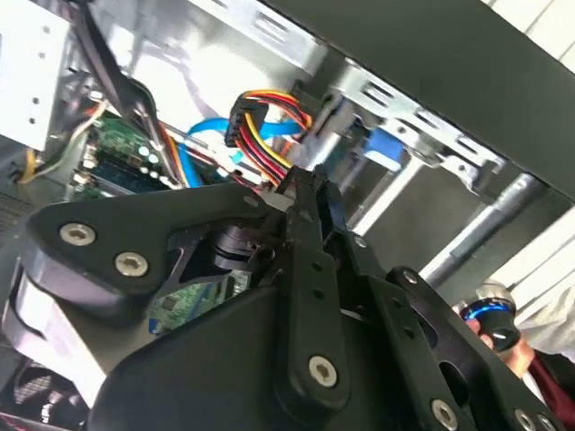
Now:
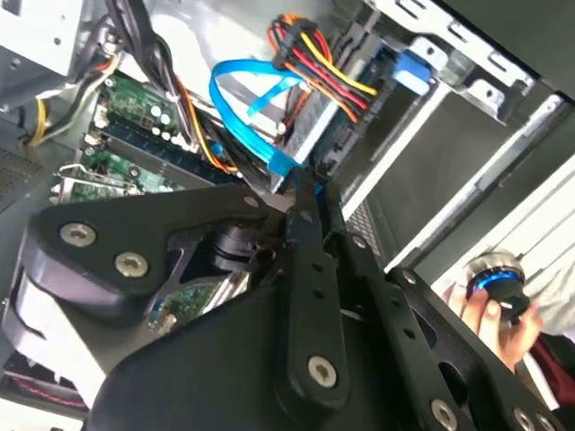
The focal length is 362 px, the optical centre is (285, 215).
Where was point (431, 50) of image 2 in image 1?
[402, 129]
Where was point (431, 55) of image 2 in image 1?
[403, 134]
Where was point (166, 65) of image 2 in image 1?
[149, 115]
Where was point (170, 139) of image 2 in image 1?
[158, 177]
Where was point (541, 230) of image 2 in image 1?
[533, 262]
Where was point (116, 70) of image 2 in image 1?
[105, 111]
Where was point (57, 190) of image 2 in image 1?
hidden
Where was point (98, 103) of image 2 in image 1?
[87, 144]
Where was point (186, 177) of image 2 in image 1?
hidden
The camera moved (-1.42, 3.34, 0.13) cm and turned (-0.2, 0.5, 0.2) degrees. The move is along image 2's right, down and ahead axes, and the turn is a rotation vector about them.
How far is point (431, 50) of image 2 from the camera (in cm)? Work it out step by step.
Same point in image 1: (402, 129)
Lens distortion: small
With the camera's turn undone = (402, 129) rotated by (0.2, -0.5, -0.2) degrees = (398, 128)
Disparity in y = 128 - 50 = 78 px
Pixels from centre = 128 - 215 = -87 px
Depth = (focal length · move down - pixels from centre · move ahead) / disparity = (362 · 3.34 - (-87) · 0.13) / 78 = (1209.08 - (-11.31)) / 78 = 1220.39 / 78 = 15.6 cm
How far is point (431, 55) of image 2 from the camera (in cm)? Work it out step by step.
Same point in image 1: (403, 134)
Lens distortion: small
With the camera's turn undone = (403, 134) rotated by (0.2, -0.5, -0.2) degrees = (399, 132)
Disparity in y = 132 - 55 = 77 px
Pixels from centre = 132 - 215 = -83 px
Depth = (focal length · move down - pixels from centre · move ahead) / disparity = (362 · 3.34 - (-83) · 0.13) / 77 = (1209.08 - (-10.79)) / 77 = 1219.87 / 77 = 15.8 cm
